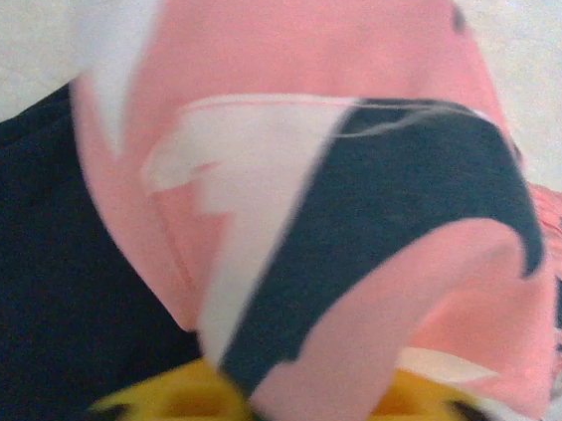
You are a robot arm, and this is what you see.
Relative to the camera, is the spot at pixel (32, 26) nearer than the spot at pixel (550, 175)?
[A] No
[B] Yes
[B] Yes

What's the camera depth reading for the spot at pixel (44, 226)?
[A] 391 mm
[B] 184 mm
[B] 184 mm

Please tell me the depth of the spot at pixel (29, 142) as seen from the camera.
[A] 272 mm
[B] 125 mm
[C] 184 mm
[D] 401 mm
[C] 184 mm

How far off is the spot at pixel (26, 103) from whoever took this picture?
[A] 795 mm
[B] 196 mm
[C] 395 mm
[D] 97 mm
[B] 196 mm

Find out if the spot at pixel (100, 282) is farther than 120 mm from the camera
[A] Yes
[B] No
[A] Yes

